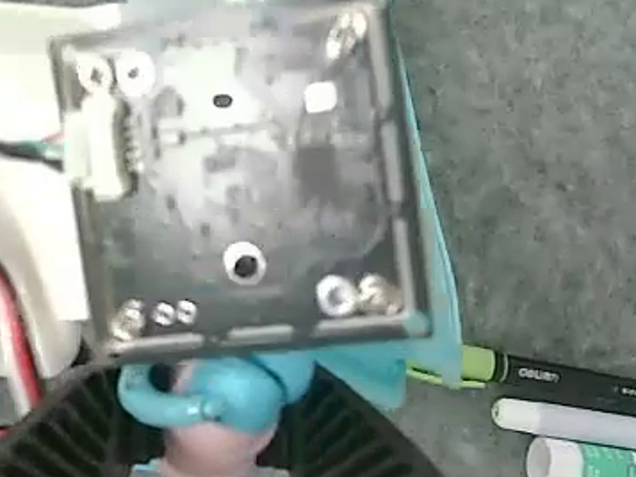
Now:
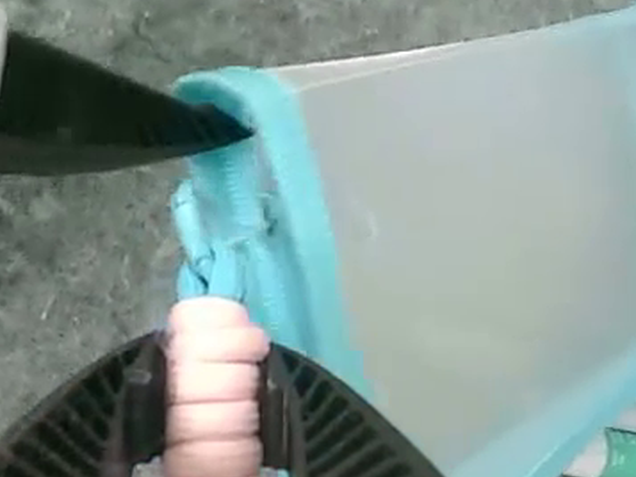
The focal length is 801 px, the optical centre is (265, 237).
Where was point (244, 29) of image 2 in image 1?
hidden
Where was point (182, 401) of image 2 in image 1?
moved
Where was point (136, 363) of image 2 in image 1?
on the gripper
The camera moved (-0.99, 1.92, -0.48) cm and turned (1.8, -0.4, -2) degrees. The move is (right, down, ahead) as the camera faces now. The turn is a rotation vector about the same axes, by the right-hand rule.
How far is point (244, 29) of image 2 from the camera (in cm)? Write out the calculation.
In image 1: hidden, so can't triangulate
Estimated depth ≈ 29.6 cm
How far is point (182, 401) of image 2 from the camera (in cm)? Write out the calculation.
In image 1: it moved, so can't triangulate
Estimated depth ≈ 13.0 cm
